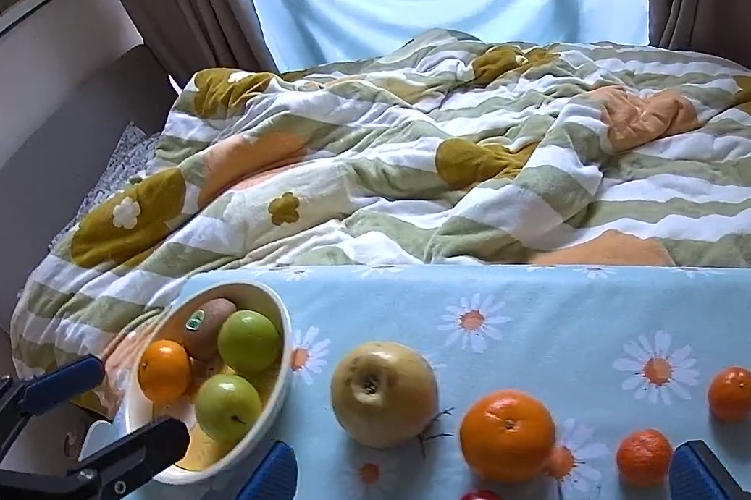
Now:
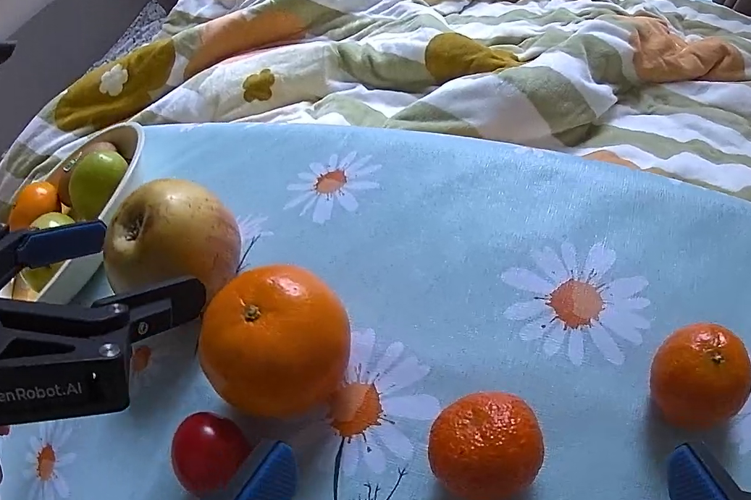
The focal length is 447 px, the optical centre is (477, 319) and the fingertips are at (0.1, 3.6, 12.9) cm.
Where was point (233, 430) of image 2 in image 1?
[495, 496]
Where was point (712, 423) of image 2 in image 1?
[744, 417]
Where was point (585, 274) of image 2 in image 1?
[657, 352]
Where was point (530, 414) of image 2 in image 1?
[664, 436]
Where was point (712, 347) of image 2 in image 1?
[737, 380]
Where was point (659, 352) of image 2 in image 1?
[710, 389]
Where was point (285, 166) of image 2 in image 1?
[424, 310]
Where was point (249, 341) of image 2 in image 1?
[514, 440]
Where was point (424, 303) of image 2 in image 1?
[574, 392]
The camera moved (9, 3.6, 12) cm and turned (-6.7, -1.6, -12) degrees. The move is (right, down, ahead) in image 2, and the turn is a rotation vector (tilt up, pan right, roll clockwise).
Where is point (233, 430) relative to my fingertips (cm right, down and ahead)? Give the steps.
In image 1: (495, 496)
Lens distortion: too large to triangulate
Depth ≈ 14.3 cm
Right of the camera ≈ -9.0 cm
Down from the camera ≈ 4.1 cm
From the fingertips = (right, down, depth) - fingertips = (-9.0, 4.1, 14.3) - (0.1, 3.6, 12.9) = (-9.1, 0.5, 1.4) cm
Between the fingers? no
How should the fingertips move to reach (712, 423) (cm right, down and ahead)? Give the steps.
In image 1: (744, 417)
Lens distortion: too large to triangulate
Depth ≈ 13.3 cm
Right of the camera ≈ 8.0 cm
Down from the camera ≈ 3.5 cm
From the fingertips = (right, down, depth) - fingertips = (8.0, 3.5, 13.3) - (0.1, 3.6, 12.9) = (7.9, -0.1, 0.4) cm
Between the fingers? no
